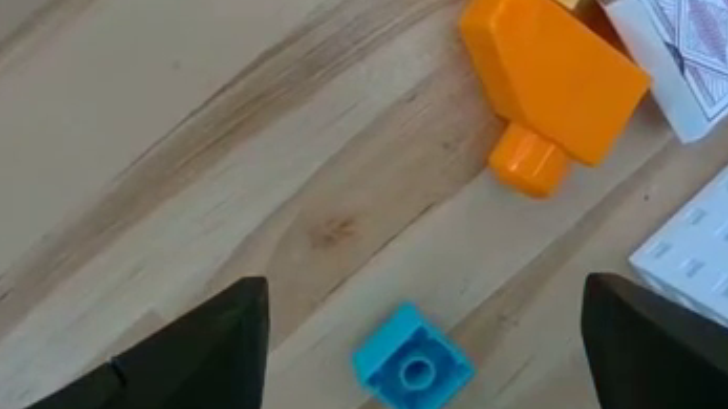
**Question:** Moving a pointer rightward across the image, is the small blue block at pixel (414, 368) reached after the orange block at pixel (563, 84)?
**Answer:** no

**Question:** After mirroring the image top-to-bottom, is the orange block at pixel (563, 84) on the right or left side?
**Answer:** right

